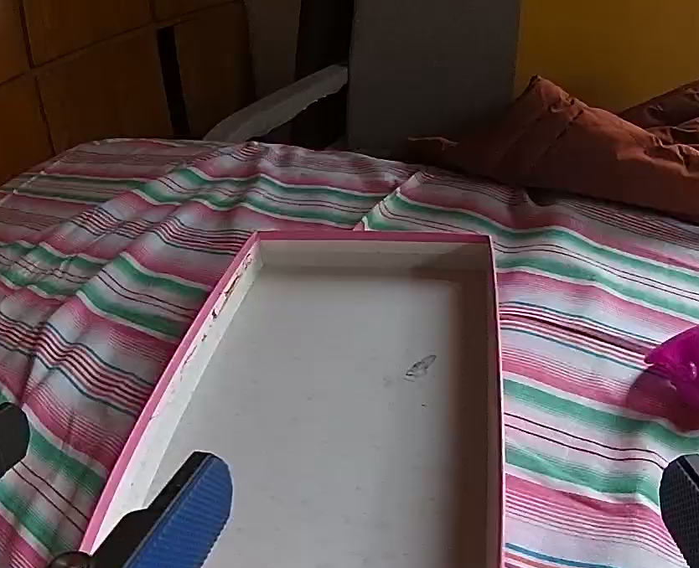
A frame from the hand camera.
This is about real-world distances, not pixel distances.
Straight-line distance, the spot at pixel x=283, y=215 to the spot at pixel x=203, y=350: 20.6 centimetres.
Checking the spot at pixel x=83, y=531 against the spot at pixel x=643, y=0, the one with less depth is the spot at pixel x=83, y=531.
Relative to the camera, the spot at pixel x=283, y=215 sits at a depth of 50.4 centimetres.
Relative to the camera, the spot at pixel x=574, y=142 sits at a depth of 42.8 centimetres.
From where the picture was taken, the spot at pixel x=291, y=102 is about 96.0 centimetres away.
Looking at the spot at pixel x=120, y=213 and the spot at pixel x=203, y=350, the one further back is the spot at pixel x=120, y=213.
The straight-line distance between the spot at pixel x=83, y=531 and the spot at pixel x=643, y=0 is 110.3 centimetres.
